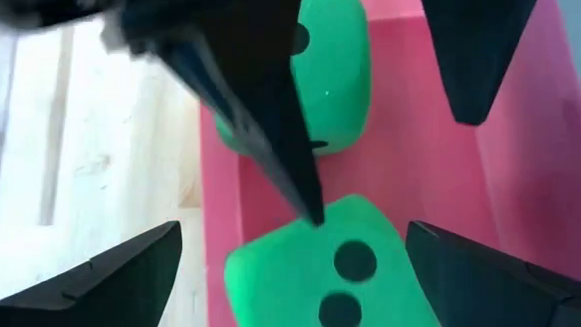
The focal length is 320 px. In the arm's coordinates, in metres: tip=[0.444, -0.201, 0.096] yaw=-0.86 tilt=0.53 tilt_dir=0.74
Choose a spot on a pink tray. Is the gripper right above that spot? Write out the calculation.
Pink tray: at (486, 179)
Spot straight below the gripper: (286, 234)
Offset right in the image ≈ 0.133 m
Offset up in the image ≈ 0.035 m
Image right, in the arm's axes = (cos(yaw), sin(yaw)) = (cos(-0.86), sin(-0.86)) = (0.652, -0.758)
Image up, in the arm's axes = (-sin(yaw), cos(yaw)) = (0.758, 0.652)
Move = offset right * image right + offset up * image up = 0.133 * (0.652, -0.758) + 0.035 * (0.758, 0.652) = (0.113, -0.078) m
New position = tip + move = (0.444, -0.201) + (0.113, -0.078) = (0.557, -0.279) m
Length of the move = sqrt(0.113^2 + (-0.078)^2) = 0.137 m
Lined up (within 0.02 m)? 0.137 >= 0.02, so no
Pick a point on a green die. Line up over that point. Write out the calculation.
Green die: at (325, 292)
Spot straight below the gripper: (286, 234)
Offset right in the image ≈ 0.012 m
Offset up in the image ≈ -0.024 m
Image right, in the arm's axes = (cos(yaw), sin(yaw)) = (cos(-0.86), sin(-0.86)) = (0.652, -0.758)
Image up, in the arm's axes = (-sin(yaw), cos(yaw)) = (0.758, 0.652)
Move = offset right * image right + offset up * image up = 0.012 * (0.652, -0.758) + (-0.024) * (0.758, 0.652) = (-0.010, -0.025) m
New position = tip + move = (0.444, -0.201) + (-0.010, -0.025) = (0.434, -0.226) m
Length of the move = sqrt((-0.010)^2 + (-0.025)^2) = 0.027 m
Lined up to begin with (within 0.02 m)? 0.027 >= 0.02, so no
